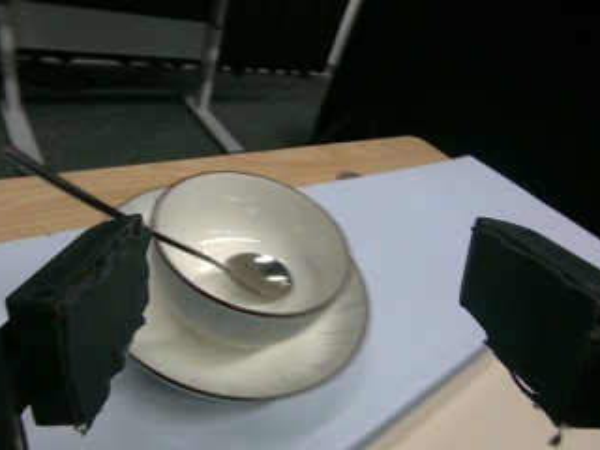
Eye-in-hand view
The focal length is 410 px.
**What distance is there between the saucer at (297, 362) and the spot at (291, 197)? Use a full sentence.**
From the saucer at (297, 362) to the spot at (291, 197) it is 10 cm.

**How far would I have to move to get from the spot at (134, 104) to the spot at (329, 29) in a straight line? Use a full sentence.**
The Euclidean distance from the spot at (134, 104) to the spot at (329, 29) measures 147 cm.

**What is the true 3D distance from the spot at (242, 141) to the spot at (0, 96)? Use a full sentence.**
The spot at (242, 141) and the spot at (0, 96) sit about 97 cm from each other.

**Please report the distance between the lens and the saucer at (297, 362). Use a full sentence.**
The camera is separated from the saucer at (297, 362) by 24 cm.

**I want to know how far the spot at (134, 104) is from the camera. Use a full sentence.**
From where the picture was taken, the spot at (134, 104) is about 176 cm away.

